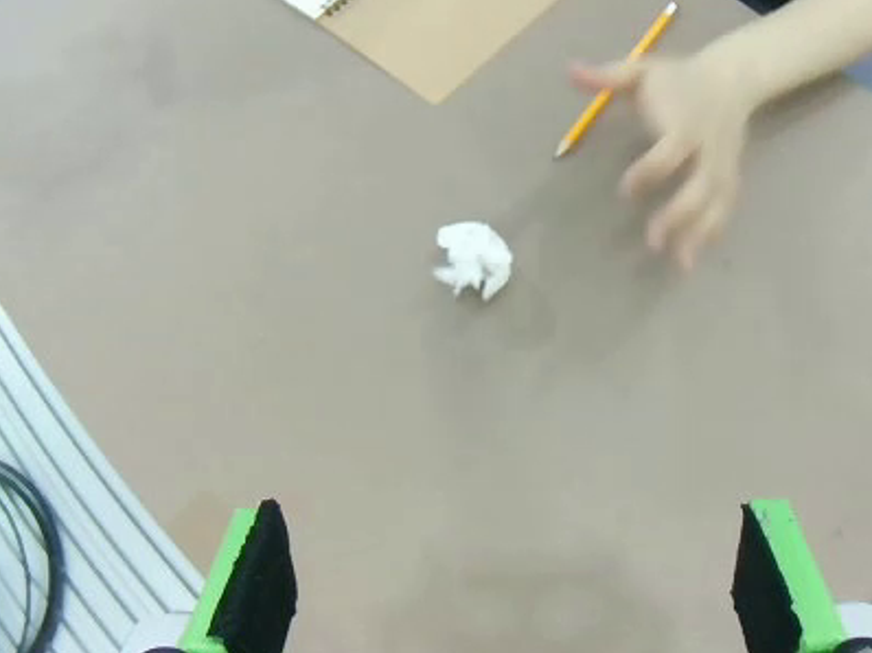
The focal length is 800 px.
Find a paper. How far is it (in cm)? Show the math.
Pixel: (478, 257)
Edges: (472, 287), (476, 221)
Size in pixels = sqrt((476 - 472)^2 + (287 - 221)^2) = 66 px
Actual size ≈ 4.2 cm
Distance from the camera = focal length * actual size / size in pixels = 800 * 4.2 / 66 = 50.9 cm
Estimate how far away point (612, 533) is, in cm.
46.9
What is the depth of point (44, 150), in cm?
57.7
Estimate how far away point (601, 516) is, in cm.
47.4
